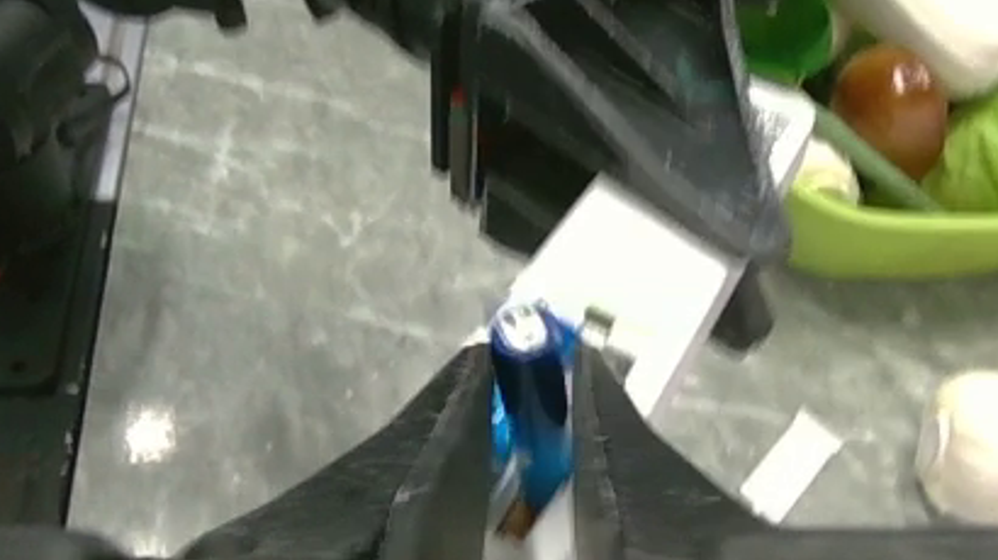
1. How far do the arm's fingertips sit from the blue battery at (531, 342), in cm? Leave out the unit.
0.9
